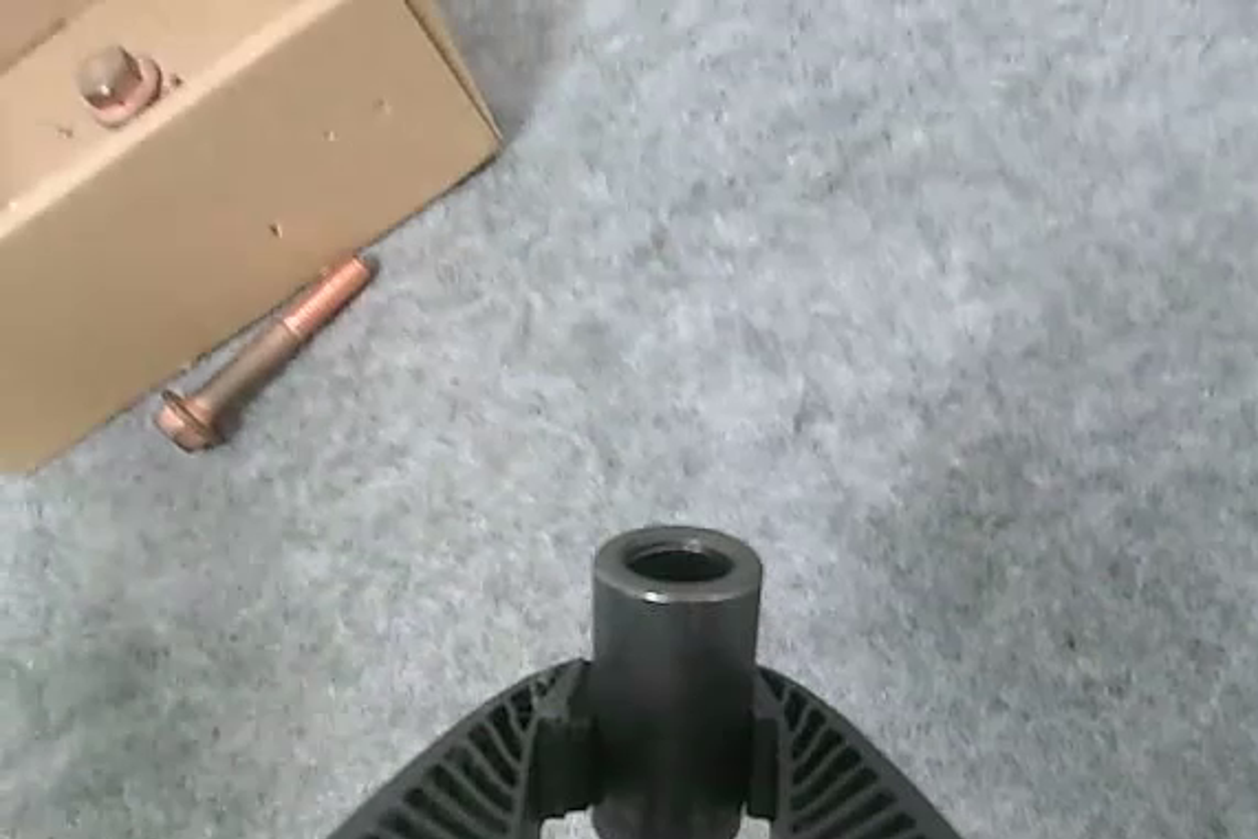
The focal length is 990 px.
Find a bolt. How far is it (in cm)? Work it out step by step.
Location: (199, 419)
Edge pixels: (170, 439), (351, 258)
Apparent span = √((351 - 170)² + (439 - 258)²) = 256 px
Actual span ≈ 7.2 cm
Distance from the camera = focal length · actual span / apparent span = 990 · 7.2 / 256 = 27.8 cm
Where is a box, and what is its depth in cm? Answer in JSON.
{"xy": [305, 122], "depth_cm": 26.2}
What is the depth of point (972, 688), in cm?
21.8
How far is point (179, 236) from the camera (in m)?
0.271
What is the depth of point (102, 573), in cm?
28.8
